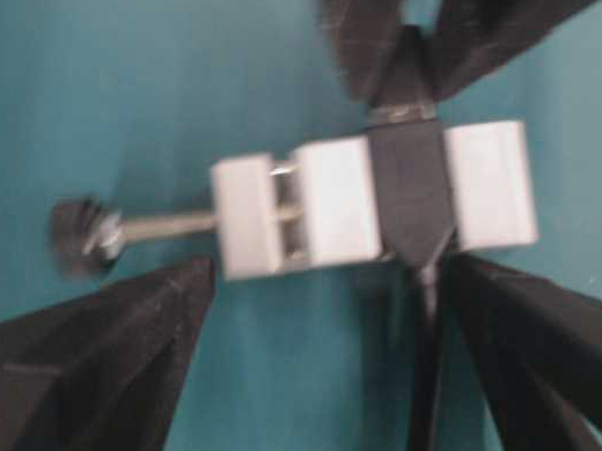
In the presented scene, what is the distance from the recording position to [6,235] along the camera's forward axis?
18.3cm

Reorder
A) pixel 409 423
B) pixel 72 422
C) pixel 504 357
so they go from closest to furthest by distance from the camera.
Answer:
pixel 72 422 < pixel 504 357 < pixel 409 423

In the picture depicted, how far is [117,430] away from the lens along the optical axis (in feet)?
0.425

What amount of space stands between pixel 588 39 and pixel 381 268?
0.073 meters

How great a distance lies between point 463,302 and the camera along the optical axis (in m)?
0.156

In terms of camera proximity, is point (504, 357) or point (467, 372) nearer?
point (504, 357)

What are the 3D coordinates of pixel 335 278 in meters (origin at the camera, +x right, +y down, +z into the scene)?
(0.008, 0.012, 0.170)

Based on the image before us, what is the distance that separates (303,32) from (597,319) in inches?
4.09

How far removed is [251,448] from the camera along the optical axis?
0.542 ft

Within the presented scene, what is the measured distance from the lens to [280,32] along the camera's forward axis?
18.3 centimetres

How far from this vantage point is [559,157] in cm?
16.8

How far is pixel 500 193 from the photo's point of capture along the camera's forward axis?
5.51 inches

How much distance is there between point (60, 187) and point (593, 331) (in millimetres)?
130

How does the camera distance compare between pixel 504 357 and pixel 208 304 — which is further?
pixel 208 304

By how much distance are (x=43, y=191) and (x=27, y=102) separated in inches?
0.96

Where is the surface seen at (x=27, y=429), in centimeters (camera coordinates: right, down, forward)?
(-3.3, 2.4, 8.8)

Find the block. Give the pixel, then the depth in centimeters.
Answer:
[333,199], 14.3 centimeters

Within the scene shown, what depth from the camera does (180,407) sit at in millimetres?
169
